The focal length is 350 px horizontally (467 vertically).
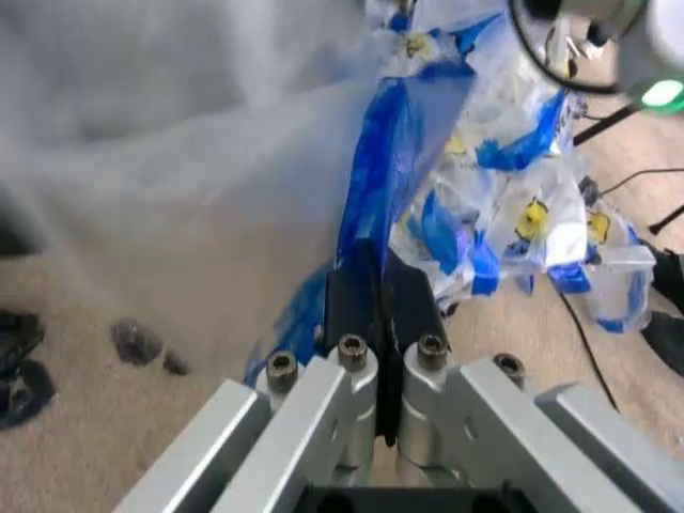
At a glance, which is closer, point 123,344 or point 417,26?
point 123,344

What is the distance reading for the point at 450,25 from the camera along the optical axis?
28.02 inches

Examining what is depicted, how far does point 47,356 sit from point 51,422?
59 mm

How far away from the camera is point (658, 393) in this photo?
0.77 m

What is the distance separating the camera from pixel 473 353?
636mm

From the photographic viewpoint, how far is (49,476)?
35.2 cm

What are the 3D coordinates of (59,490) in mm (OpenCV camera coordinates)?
(-287, 177, 350)

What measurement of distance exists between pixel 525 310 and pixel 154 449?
0.70 meters

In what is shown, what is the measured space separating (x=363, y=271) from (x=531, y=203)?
659 millimetres

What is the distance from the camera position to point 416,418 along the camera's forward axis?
0.292ft

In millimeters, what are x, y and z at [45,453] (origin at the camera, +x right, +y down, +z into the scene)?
(-309, 153, 359)

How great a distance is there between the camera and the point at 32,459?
35.4 centimetres

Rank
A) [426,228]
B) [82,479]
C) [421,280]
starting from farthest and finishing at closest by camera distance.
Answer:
[426,228] > [82,479] > [421,280]

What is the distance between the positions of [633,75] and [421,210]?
426mm

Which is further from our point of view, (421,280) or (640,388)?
(640,388)

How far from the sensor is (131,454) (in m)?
0.39

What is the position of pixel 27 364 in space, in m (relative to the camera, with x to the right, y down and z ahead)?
(-0.351, 0.089, 0.384)

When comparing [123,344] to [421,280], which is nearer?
[421,280]

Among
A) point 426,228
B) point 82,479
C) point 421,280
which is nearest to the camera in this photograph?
point 421,280

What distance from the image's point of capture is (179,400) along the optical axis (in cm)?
42.6

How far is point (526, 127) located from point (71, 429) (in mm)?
754

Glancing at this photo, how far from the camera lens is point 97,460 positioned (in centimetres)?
37.2
